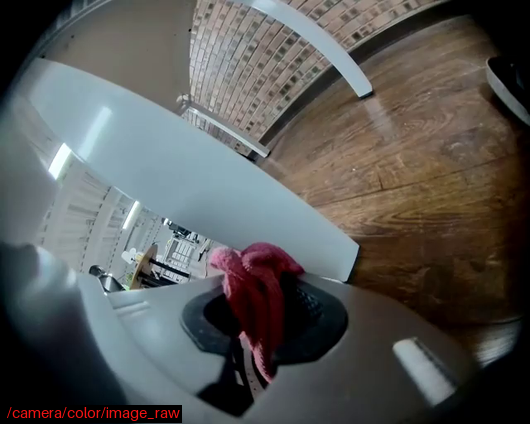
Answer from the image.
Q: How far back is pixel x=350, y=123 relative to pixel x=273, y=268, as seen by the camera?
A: 7.5 inches
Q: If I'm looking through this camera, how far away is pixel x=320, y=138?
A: 14.7 inches
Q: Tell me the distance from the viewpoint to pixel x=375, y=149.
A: 7.1 inches
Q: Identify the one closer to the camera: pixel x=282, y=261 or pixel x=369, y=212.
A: pixel x=282, y=261
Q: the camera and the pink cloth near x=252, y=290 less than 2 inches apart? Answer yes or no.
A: no
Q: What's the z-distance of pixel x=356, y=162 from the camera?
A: 8.4 inches
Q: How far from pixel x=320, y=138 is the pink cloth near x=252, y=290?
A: 18.2 inches
